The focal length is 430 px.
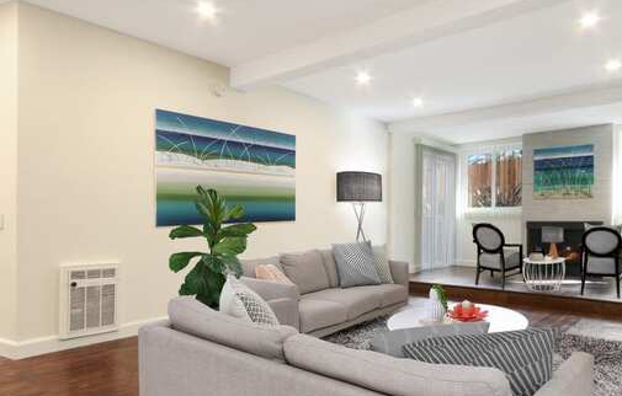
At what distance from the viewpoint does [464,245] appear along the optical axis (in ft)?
27.8

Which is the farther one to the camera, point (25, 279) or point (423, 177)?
point (423, 177)

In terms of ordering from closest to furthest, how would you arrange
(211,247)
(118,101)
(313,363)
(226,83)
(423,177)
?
(313,363) → (211,247) → (118,101) → (226,83) → (423,177)

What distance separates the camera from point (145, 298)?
4.14m

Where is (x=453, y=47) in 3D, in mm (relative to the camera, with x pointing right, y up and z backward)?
(1342, 1411, -4038)

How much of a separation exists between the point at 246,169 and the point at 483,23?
284 centimetres

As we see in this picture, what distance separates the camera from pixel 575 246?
6826mm

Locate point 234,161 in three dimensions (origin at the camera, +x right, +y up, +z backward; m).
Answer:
(-0.82, 0.39, -4.84)

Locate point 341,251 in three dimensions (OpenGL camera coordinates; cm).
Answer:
(32, -55, -438)

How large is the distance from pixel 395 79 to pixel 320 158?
4.96 feet

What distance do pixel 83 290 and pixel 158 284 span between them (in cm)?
69

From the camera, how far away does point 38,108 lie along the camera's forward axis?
11.7 feet

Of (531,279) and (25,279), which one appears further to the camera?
(531,279)

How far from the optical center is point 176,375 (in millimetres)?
1795

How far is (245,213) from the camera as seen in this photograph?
4899 mm

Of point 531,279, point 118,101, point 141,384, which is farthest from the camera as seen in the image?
point 531,279

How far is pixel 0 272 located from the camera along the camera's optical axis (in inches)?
140

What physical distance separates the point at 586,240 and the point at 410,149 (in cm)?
326

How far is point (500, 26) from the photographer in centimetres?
358

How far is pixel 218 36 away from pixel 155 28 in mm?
526

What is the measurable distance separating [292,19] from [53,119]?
208cm

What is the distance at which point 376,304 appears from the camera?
159 inches

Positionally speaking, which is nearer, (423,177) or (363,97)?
(363,97)
